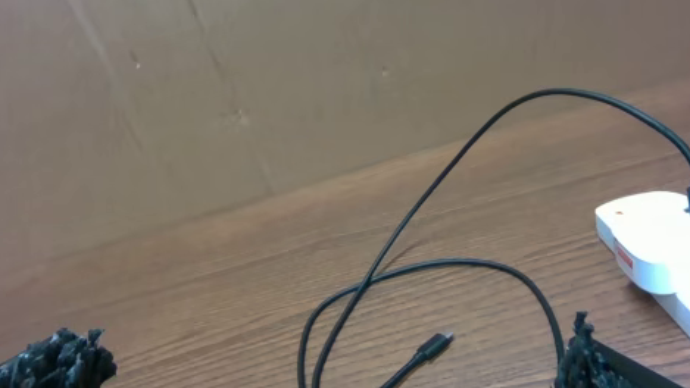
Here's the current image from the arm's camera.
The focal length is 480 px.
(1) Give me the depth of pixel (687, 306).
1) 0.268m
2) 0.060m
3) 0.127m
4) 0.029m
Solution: 1
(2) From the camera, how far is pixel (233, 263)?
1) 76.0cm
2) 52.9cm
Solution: 2
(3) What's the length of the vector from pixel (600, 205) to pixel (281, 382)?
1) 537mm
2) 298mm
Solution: 2
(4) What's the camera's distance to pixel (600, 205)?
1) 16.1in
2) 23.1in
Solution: 1
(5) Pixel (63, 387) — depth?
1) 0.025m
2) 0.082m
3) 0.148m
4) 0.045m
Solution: 2
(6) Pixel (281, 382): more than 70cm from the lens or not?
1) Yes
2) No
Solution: 2
